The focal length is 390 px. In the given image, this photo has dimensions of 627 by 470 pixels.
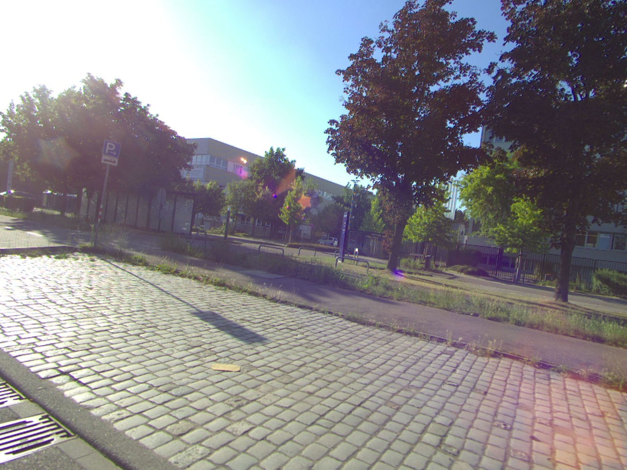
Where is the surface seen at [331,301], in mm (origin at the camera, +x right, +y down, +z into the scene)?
(396, 1385, 8257)

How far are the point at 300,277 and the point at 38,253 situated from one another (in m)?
6.69

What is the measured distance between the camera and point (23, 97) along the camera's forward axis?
28.9 metres

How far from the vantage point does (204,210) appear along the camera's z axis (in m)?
45.0

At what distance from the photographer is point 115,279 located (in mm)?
8315

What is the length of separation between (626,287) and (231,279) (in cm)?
2625

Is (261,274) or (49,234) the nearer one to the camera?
(261,274)

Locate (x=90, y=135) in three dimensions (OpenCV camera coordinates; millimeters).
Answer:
(-14637, -6303, 26501)

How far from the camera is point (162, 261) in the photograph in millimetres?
10194

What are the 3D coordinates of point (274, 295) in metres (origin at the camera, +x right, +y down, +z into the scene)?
(-0.81, 1.24, 8.20)

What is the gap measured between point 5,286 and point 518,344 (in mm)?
8406

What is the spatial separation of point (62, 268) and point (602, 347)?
11085mm

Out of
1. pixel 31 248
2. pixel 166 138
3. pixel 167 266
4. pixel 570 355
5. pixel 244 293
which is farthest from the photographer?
pixel 166 138

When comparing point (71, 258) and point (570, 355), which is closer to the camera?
point (570, 355)

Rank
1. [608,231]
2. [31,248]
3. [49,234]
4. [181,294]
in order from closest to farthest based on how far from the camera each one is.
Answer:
[181,294]
[31,248]
[49,234]
[608,231]

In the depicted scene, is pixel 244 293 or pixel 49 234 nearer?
pixel 244 293

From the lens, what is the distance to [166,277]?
9412mm

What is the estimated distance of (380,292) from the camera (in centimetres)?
965

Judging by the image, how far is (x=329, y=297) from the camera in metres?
8.79

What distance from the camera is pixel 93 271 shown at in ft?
29.3

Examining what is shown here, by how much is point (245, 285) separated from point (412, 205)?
10959 mm

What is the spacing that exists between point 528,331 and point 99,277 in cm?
879

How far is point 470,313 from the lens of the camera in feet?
27.3
